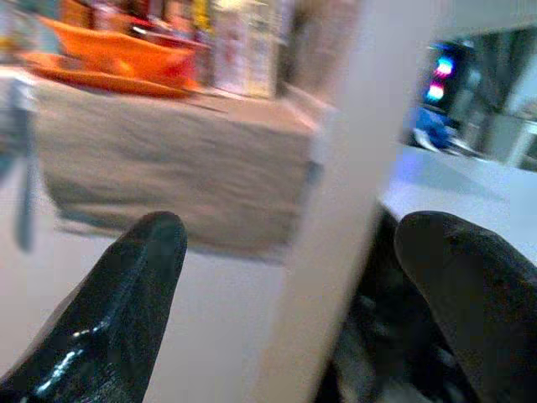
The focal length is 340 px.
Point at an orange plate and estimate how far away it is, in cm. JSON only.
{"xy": [137, 86], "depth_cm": 41.0}
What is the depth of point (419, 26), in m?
0.374
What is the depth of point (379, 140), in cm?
42.3
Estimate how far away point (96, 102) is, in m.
0.395
